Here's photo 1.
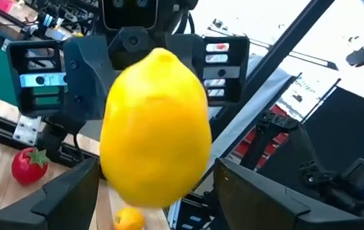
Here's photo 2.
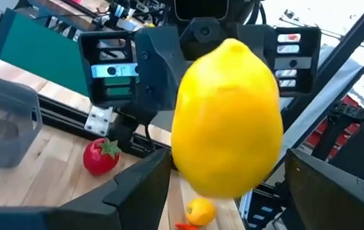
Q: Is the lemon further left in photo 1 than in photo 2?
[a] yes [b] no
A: [a] yes
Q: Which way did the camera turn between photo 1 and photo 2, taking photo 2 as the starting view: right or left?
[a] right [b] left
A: [a] right
